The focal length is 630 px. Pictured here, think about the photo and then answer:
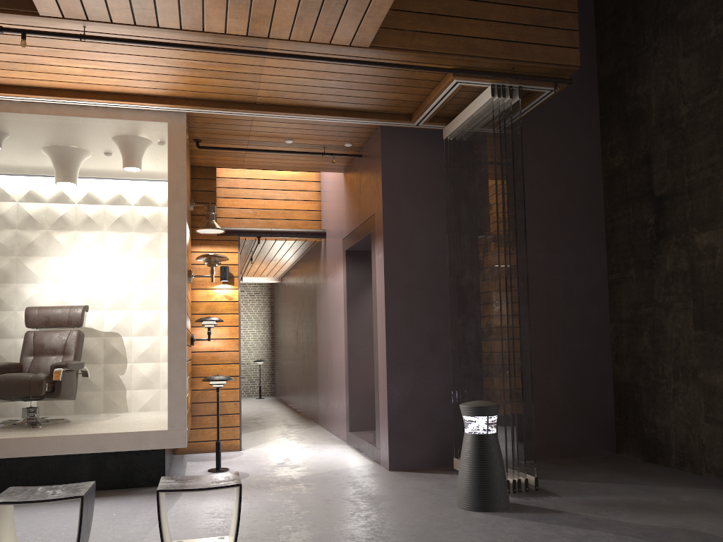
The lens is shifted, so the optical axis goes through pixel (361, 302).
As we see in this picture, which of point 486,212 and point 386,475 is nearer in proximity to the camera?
point 486,212

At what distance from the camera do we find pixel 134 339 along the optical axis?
6441mm

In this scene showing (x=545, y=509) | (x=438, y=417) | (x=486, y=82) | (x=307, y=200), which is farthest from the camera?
(x=307, y=200)

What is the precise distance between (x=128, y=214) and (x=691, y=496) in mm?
5666

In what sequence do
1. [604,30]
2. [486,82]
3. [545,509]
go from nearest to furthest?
[545,509]
[486,82]
[604,30]

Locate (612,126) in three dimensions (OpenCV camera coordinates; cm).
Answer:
(241, -169, 601)

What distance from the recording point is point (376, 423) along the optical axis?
5801 mm

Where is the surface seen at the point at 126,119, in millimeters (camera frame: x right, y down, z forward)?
(-1869, -1451, 4965)

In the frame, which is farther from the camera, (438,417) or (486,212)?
(438,417)

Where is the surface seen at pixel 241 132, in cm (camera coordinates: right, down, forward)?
(-110, -156, 573)

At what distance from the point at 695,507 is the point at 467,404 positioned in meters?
1.58

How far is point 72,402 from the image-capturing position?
626cm

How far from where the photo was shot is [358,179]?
645cm

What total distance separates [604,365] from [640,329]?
0.55 m

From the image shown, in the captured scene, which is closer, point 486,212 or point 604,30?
point 486,212

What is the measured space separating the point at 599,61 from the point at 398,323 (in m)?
3.34

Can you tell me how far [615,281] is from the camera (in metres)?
5.97

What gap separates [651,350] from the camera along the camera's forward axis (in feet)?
18.0

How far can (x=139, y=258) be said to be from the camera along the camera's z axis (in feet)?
21.4

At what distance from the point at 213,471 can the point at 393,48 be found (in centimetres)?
378

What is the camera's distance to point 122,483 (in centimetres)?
494

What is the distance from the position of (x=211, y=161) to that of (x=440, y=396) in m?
3.43

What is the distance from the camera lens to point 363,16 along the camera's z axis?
3.81 metres
